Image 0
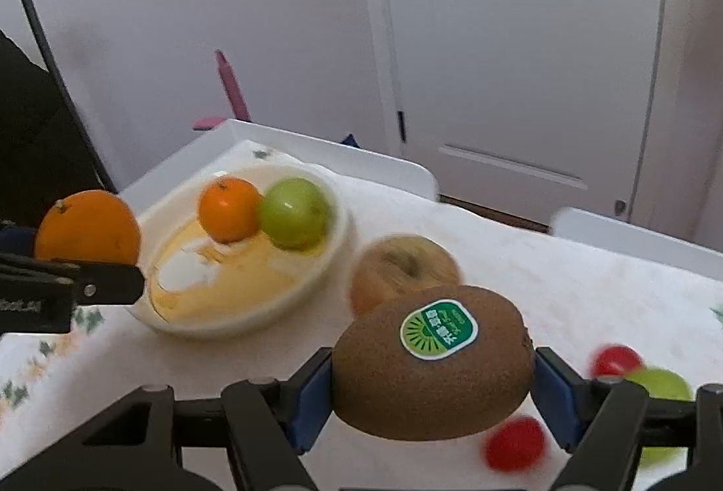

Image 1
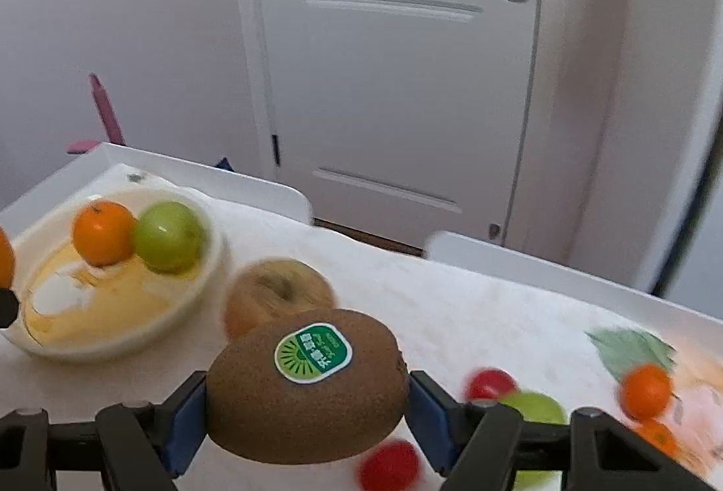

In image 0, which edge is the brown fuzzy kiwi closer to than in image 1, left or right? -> right
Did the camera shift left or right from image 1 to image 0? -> left
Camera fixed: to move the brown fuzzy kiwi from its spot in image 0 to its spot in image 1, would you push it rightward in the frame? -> no
